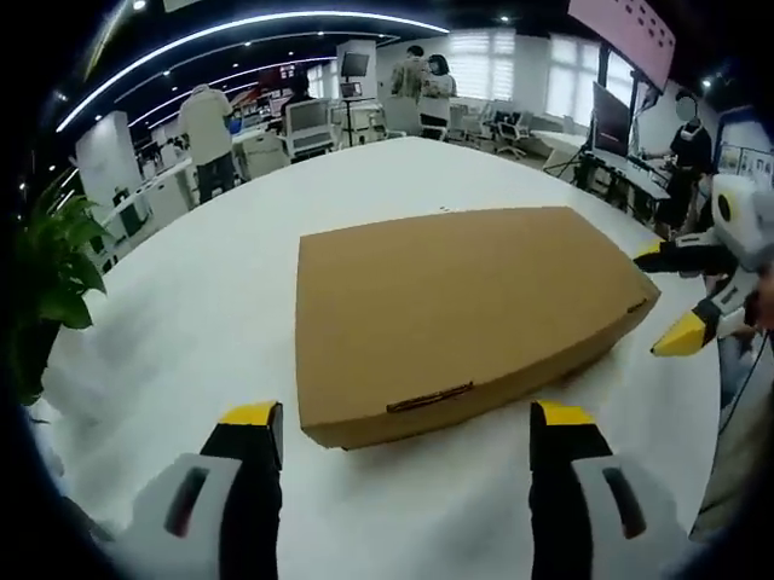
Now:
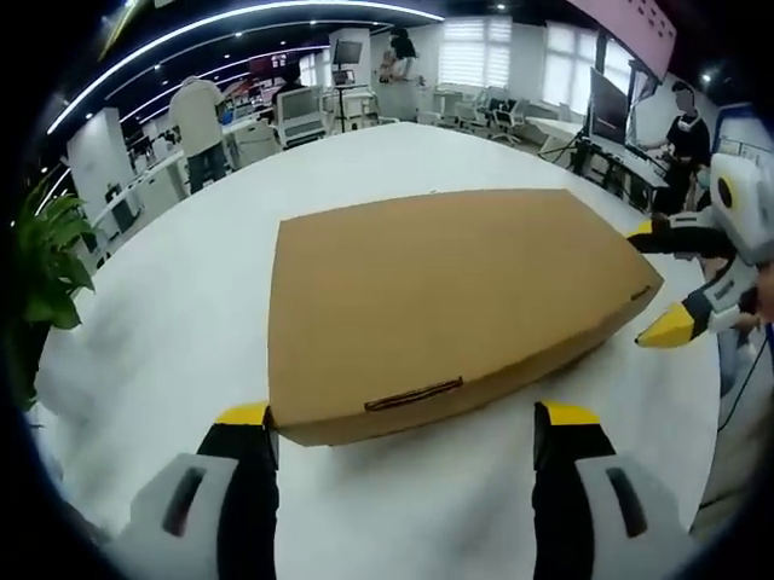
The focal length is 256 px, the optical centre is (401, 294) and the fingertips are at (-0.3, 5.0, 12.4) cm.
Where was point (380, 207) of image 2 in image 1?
[395, 226]
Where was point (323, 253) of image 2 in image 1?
[344, 269]
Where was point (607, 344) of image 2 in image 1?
[609, 355]
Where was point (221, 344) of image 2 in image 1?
[235, 350]
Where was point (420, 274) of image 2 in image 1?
[434, 291]
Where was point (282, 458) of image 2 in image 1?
[285, 459]
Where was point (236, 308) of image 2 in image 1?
[250, 317]
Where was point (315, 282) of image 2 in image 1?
[337, 296]
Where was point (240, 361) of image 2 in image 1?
[253, 366]
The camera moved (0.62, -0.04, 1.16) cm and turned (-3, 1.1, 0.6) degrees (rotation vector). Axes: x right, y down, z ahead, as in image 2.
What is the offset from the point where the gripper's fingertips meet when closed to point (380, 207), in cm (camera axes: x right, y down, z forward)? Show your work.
In image 1: (395, 226)
Lens distortion: small
Without the rotation = (395, 226) rotated by (3, -1.1, -0.6) degrees = (389, 211)
Shift in x = 389 - 380 = 9 px, too small to triangulate
Depth ≈ 18.5 cm
Right of the camera ≈ -1.6 cm
Down from the camera ≈ -6.6 cm
Offset = (right, down, depth) - fingertips = (-1.6, -6.6, 18.5) - (-0.3, 5.0, 12.4) = (-1.3, -11.6, 6.1) cm
Between the fingers? no
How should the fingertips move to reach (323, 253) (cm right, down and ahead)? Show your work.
In image 1: (344, 269)
Lens distortion: too large to triangulate
Depth ≈ 15.0 cm
Right of the camera ≈ -4.8 cm
Down from the camera ≈ -2.5 cm
Offset = (right, down, depth) - fingertips = (-4.8, -2.5, 15.0) - (-0.3, 5.0, 12.4) = (-4.5, -7.5, 2.6) cm
Between the fingers? no
